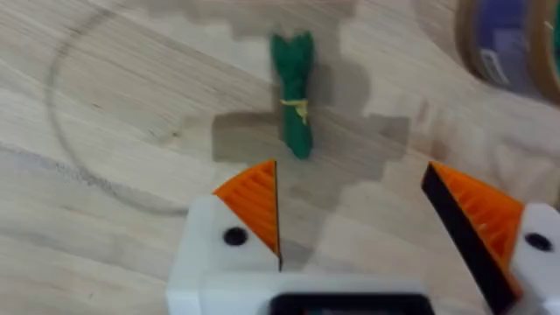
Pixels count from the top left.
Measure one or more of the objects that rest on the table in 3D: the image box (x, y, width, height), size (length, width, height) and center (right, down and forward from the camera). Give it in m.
- green bundle: [271, 32, 43, 127], [0.099, 0.033, 0.026], [0.011, -0.052, 0.273] m

